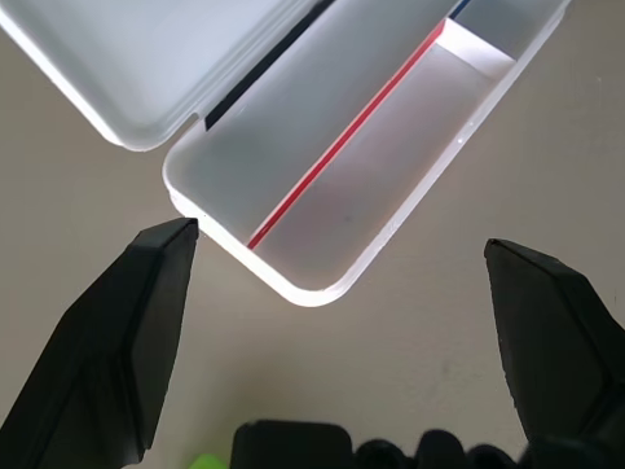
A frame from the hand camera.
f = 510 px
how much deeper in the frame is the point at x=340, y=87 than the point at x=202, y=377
3.4 cm
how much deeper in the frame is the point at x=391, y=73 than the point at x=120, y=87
4.9 cm
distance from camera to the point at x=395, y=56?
22.7 cm
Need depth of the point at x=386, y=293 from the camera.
19.7 cm
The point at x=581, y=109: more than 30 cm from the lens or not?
No
